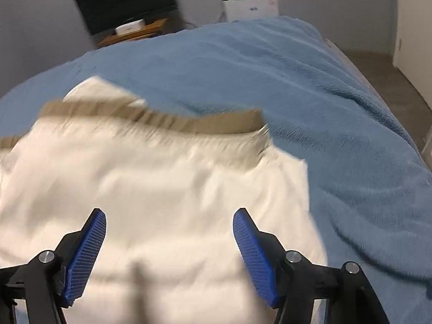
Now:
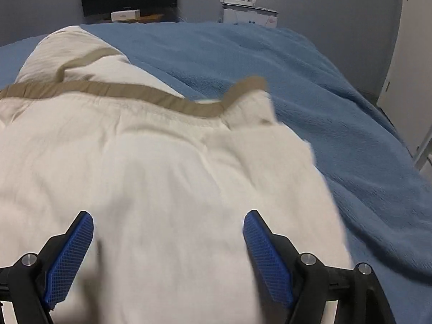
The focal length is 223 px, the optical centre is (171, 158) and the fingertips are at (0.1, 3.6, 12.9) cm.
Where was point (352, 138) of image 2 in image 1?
[348, 145]
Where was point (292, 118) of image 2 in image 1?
[289, 135]
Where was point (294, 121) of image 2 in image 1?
[291, 137]
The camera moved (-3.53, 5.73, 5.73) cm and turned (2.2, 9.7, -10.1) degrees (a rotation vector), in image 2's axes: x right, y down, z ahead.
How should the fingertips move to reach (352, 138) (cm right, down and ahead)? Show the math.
Match in image 1: (348, 145)
Lens distortion: too large to triangulate
Depth ~ 21.6 cm
Right of the camera ~ 23.5 cm
Down from the camera ~ -2.6 cm
Offset = (right, down, depth) - fingertips = (23.5, -2.6, 21.6) - (0.1, 3.6, 12.9) = (23.4, -6.2, 8.7) cm
Between the fingers? no
